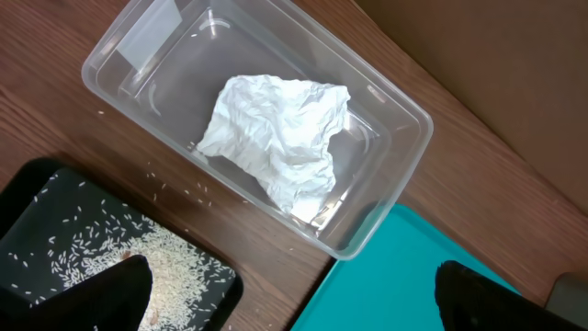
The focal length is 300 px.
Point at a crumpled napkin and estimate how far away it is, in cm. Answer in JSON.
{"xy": [279, 129], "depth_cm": 35.0}
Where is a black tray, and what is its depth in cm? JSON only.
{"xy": [27, 192], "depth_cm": 33.1}
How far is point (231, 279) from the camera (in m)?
0.375
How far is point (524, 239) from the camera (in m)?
0.470
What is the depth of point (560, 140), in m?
0.394
